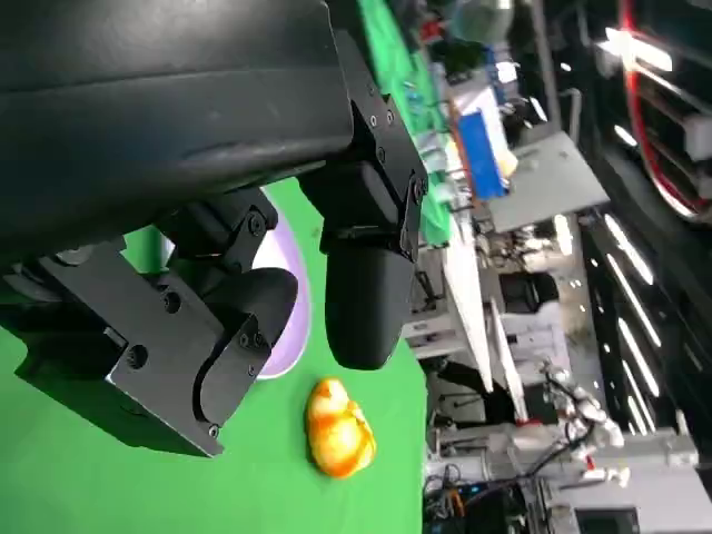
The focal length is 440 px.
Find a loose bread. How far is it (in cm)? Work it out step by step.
Pixel: (339, 427)
Edges: (312, 390), (356, 472)
Apparent size = √((356 − 312)² + (472 − 390)²) = 93 px
Actual size ≈ 9.5 cm
Depth = focal length × actual size / apparent size = 440 × 9.5 / 93 = 44.9 cm
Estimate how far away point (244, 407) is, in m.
0.369
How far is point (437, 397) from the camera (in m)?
3.695
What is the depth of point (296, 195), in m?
0.574
